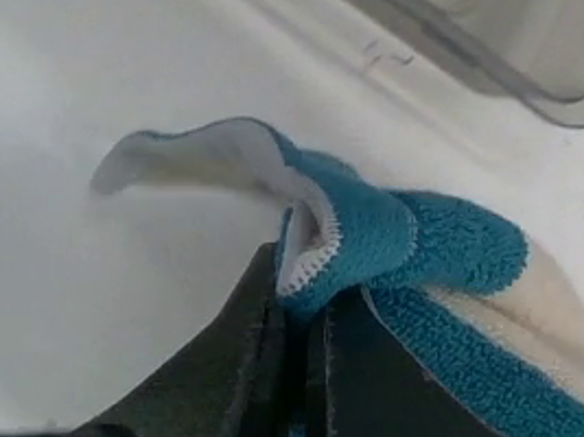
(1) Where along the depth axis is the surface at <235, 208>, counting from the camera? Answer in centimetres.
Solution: 44.9 cm
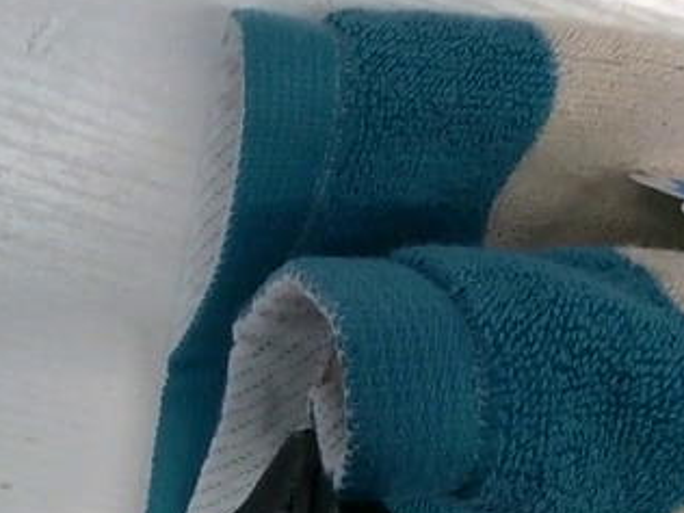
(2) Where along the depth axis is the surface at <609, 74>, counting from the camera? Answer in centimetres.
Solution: 15.3 cm
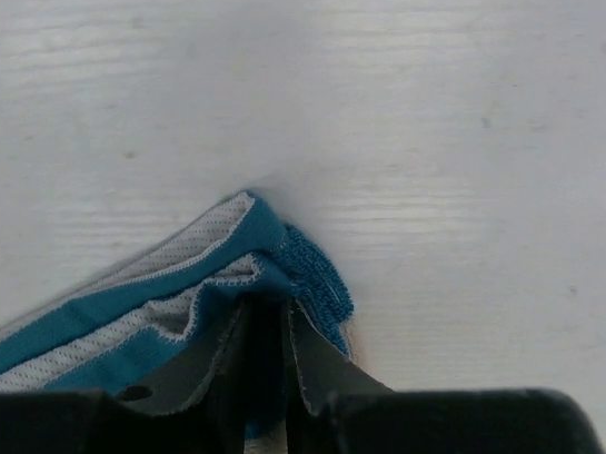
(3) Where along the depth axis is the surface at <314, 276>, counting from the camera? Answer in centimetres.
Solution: 14.1 cm
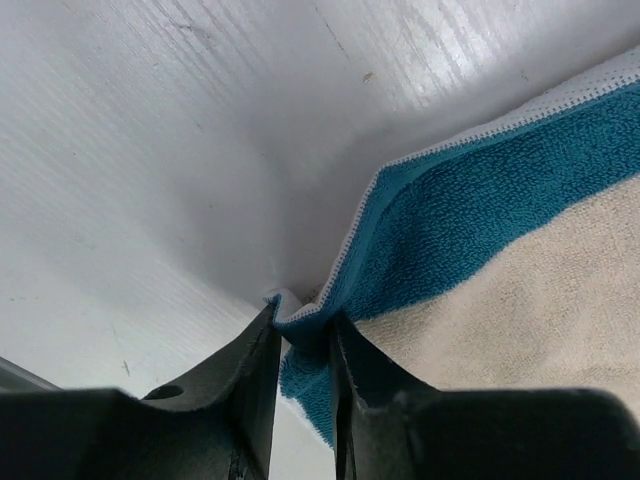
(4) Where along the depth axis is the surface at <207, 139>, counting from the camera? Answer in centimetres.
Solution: 11.0 cm
